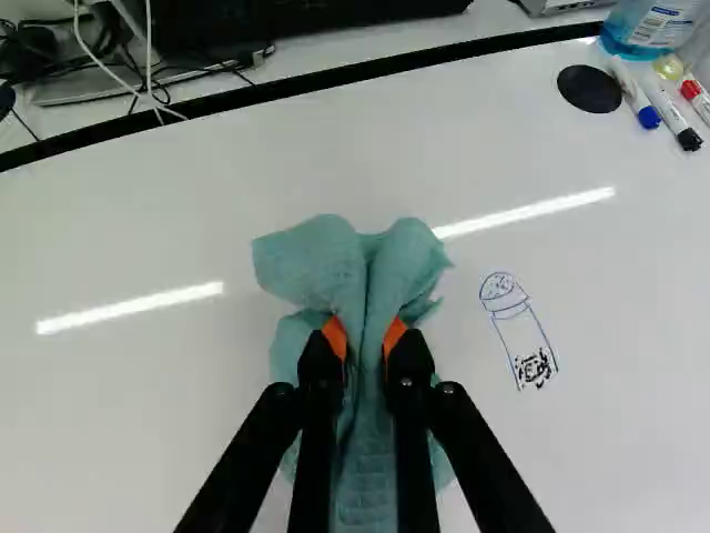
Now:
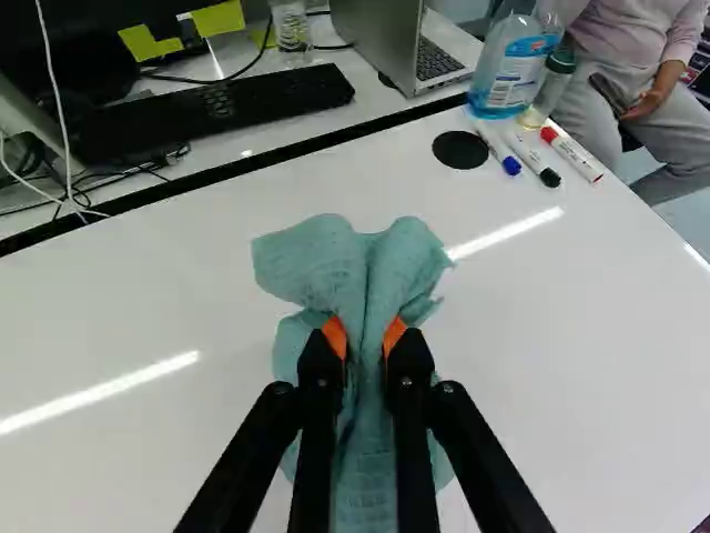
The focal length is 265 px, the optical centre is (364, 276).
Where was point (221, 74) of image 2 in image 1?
out of view
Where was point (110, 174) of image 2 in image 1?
[190, 69]
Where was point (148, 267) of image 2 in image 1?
[234, 179]
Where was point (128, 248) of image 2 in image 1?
[212, 155]
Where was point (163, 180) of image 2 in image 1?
[247, 83]
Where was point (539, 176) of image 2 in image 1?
[677, 135]
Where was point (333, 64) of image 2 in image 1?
out of view
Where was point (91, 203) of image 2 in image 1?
[170, 101]
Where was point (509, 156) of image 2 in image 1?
[648, 106]
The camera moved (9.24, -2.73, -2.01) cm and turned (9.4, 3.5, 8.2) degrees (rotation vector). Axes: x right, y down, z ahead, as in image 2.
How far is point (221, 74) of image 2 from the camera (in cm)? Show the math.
Match in image 1: out of view, so can't triangulate
Depth by eye ≈ 51.8 cm
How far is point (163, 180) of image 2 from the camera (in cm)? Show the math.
Match in image 1: (247, 83)
Lens distortion: small
Without the rotation = (247, 83) rotated by (-9.4, -3.5, -8.2) degrees = (217, 156)
Disparity in x = 217 - 163 = 54 px
Pixels from centre = 217 - 364 = -147 px
Depth = (focal length · move right - pixels from centre · move ahead) / disparity = (265 · 9.24 - (-147) · (-2.01)) / 54 = (2448.6 - 295.47) / 54 = 2153.13 / 54 = 39.9 cm
